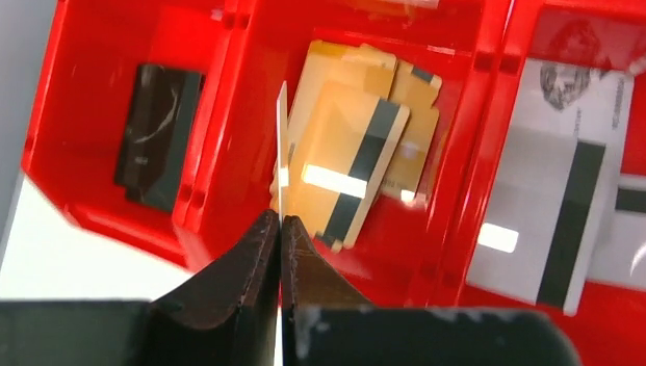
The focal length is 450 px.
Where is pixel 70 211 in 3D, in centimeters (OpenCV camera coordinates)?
(-16.6, 1.9, 28.5)

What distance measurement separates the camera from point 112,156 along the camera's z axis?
311 millimetres

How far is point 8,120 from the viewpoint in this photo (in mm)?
374

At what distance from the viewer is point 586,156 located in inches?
9.10

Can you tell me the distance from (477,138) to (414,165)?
0.076 meters

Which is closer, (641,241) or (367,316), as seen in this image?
(367,316)

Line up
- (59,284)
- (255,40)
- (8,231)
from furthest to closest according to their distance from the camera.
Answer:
(8,231) > (59,284) > (255,40)

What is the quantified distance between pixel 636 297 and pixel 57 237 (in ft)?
1.264

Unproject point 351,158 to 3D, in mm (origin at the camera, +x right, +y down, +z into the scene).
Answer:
(16, -14, 263)

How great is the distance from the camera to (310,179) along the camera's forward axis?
268 millimetres

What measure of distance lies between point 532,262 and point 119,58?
0.278 metres

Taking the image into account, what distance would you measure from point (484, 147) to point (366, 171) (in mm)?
89

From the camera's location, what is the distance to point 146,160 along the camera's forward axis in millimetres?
308

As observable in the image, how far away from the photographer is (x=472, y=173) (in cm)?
18.3

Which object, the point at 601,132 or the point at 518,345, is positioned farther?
the point at 601,132

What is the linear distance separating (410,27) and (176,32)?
170mm

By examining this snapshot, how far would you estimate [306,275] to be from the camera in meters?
0.091

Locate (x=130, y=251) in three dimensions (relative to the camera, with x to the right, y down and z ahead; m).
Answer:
(-0.143, 0.050, 0.327)

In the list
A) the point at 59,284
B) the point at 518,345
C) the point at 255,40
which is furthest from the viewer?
the point at 59,284

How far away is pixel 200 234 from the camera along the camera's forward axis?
0.222 metres

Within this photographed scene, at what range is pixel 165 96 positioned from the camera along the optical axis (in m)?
0.303

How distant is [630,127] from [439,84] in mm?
96
